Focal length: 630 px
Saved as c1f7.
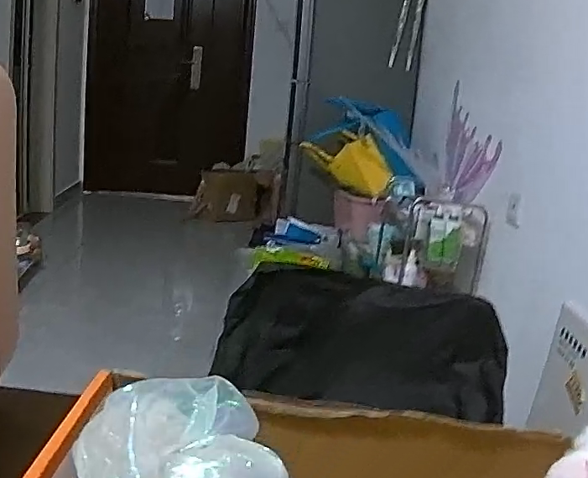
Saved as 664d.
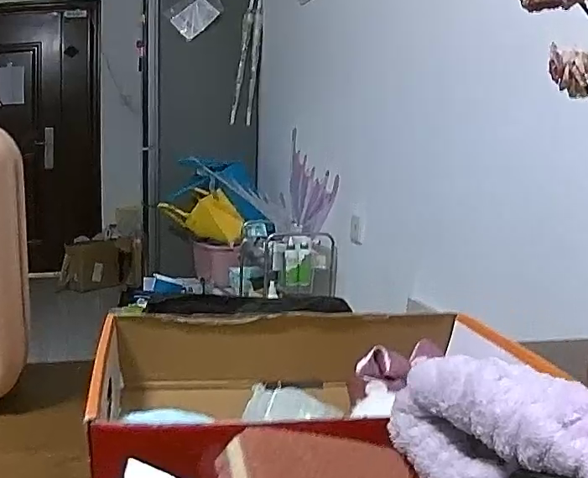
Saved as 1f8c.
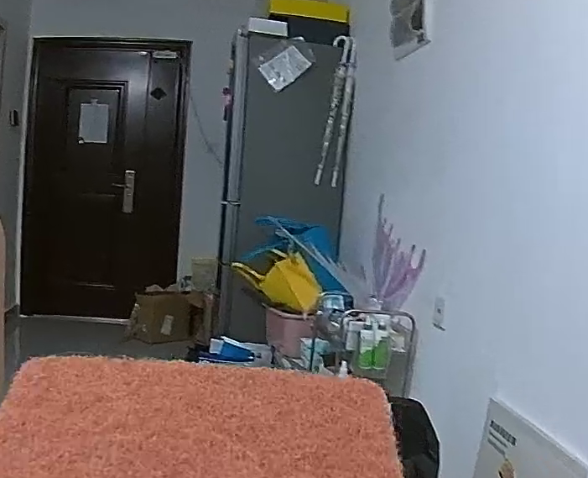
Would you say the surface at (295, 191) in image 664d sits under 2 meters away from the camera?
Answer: no
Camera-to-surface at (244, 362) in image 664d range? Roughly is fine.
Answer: About 0.5 meters from the camera.
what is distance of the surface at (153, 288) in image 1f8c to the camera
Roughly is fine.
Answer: About 4.3 meters from the camera.
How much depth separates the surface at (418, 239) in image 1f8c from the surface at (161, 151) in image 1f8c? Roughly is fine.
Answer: Just about 2.5 meters.
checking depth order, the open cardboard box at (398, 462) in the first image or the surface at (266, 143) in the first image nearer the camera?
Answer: It's the open cardboard box at (398, 462) in the first image.
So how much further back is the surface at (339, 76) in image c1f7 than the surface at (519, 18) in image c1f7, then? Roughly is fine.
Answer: 1.1 meters.
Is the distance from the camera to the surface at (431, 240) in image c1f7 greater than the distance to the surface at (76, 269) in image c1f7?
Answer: no
